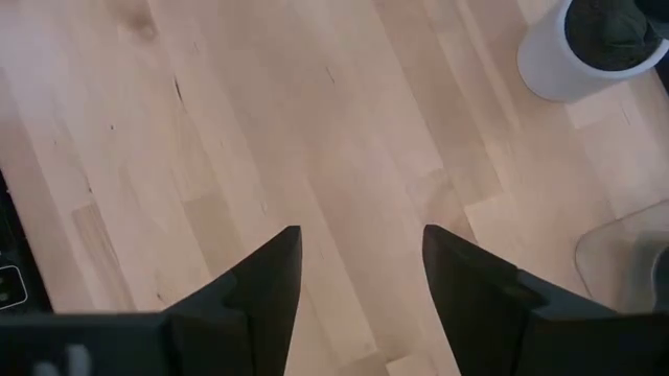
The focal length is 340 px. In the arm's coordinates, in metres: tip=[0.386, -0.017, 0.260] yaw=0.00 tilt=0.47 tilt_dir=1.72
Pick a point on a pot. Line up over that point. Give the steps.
Pot: pixel (580, 52)
Spot straight below the gripper: (362, 230)
Error right in the picture ≈ 0.187 m
Error up in the picture ≈ 0.154 m
Picture right, in the arm's axes = (cos(yaw), sin(yaw)) = (cos(0.00), sin(0.00)) = (1.000, 0.000)
Picture up, in the arm's axes = (-sin(yaw), cos(yaw)) = (0.000, 1.000)
Move = error right · picture right + error up · picture up = 0.187 · (1.000, 0.000) + 0.154 · (0.000, 1.000) = (0.187, 0.154) m
Goal = tip + move = (0.386, -0.017) + (0.187, 0.154) = (0.573, 0.137) m
Distance to move = √(0.187² + 0.154²) = 0.242 m
Lined up to begin with (within 0.02 m)? 0.242 ≥ 0.02, so no
